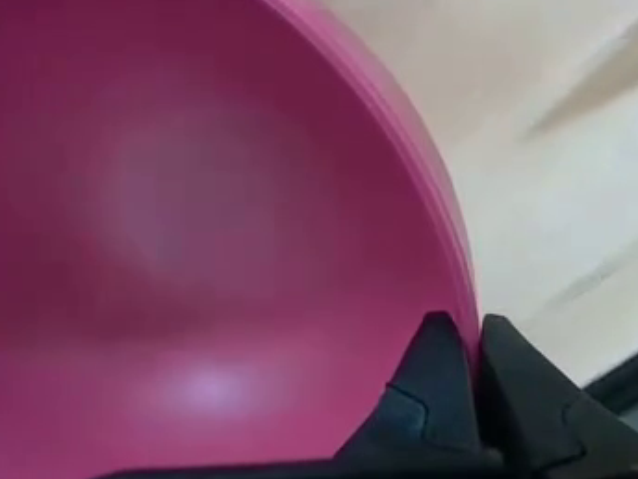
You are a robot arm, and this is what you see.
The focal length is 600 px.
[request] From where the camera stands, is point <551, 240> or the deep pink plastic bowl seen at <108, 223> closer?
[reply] the deep pink plastic bowl seen at <108, 223>
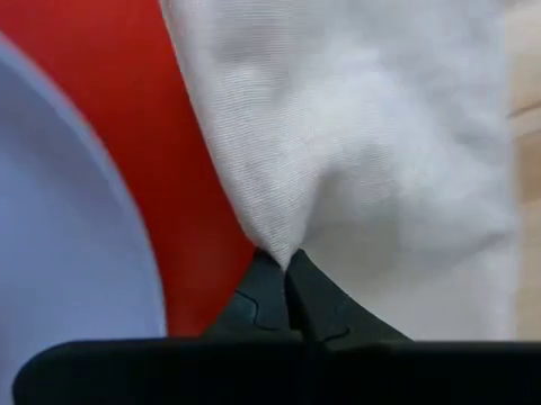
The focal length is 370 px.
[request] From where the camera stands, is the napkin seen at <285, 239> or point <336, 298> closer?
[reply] point <336, 298>
